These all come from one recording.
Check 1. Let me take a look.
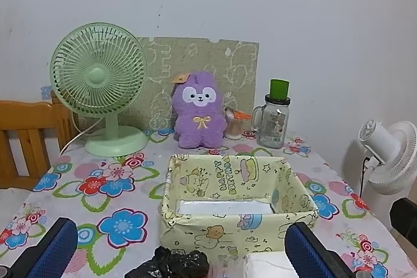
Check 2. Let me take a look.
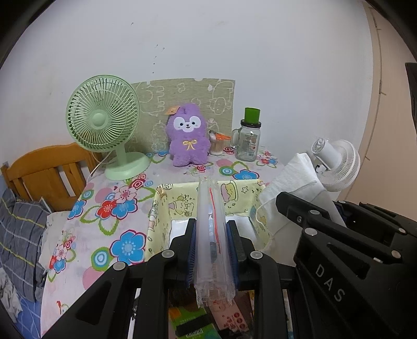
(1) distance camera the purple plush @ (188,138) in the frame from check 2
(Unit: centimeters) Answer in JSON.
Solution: {"value_cm": 50.2}
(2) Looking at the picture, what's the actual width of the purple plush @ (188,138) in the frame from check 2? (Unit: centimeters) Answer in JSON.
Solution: {"value_cm": 13.2}
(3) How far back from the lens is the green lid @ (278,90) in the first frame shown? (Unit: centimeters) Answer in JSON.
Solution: {"value_cm": 61.5}
